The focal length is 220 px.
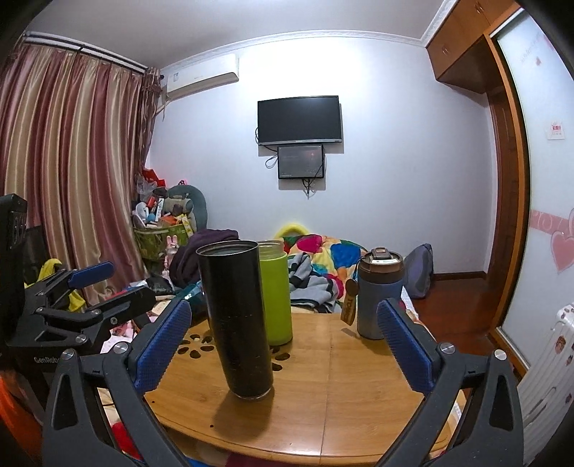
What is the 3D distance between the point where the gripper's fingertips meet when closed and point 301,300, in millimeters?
572

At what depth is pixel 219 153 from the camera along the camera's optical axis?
2.03m

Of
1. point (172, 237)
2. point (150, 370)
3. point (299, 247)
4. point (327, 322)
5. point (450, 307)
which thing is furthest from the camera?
point (450, 307)

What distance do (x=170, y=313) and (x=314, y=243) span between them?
1019mm

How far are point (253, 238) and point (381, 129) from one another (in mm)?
1633

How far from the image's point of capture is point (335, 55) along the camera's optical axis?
165.8 centimetres

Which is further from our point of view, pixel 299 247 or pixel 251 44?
pixel 251 44

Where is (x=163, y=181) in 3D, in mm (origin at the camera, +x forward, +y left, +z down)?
(2016, 1243, -532)

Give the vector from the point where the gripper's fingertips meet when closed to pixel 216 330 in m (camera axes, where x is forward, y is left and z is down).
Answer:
(0.080, 0.071, 0.066)

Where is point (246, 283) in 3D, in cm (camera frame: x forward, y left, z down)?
(20.1, 3.4, 4.8)

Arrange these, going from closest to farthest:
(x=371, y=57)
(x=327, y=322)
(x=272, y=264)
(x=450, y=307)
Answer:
(x=272, y=264) → (x=327, y=322) → (x=450, y=307) → (x=371, y=57)

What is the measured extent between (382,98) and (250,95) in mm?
1289

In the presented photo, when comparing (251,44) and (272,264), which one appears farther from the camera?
(251,44)

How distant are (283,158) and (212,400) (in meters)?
1.90

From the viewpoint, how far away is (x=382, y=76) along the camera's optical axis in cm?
164.0

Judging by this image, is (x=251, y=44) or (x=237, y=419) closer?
(x=237, y=419)

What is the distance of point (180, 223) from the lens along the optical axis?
1840 mm

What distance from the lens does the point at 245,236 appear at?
7.084ft

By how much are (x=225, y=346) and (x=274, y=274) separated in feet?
0.49

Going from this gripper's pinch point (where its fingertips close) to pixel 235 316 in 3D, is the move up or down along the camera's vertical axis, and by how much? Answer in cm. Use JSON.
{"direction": "down", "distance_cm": 4.5}

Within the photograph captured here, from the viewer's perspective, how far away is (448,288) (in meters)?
1.78

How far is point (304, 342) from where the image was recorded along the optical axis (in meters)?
0.36

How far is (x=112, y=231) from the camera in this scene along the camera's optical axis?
146.9 centimetres

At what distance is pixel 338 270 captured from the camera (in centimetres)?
98.8

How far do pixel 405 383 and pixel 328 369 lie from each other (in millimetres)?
123

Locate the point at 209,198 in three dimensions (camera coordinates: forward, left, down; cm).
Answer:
(212.9, 74.0, -34.3)

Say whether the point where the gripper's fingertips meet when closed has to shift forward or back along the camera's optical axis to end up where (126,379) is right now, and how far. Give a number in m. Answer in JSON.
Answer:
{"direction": "back", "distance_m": 0.080}
